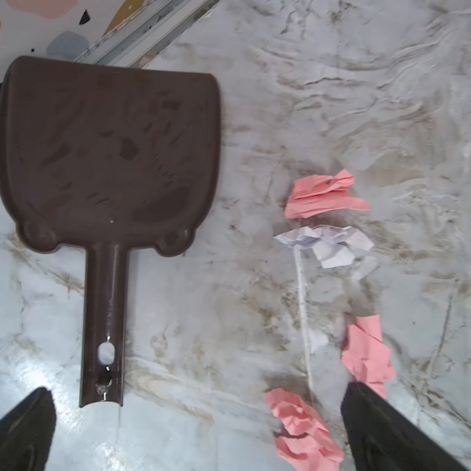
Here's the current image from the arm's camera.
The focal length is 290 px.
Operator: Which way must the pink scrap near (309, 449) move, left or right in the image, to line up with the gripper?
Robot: left
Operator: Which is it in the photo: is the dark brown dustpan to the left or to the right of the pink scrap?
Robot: left
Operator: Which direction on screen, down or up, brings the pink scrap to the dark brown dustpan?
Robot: up
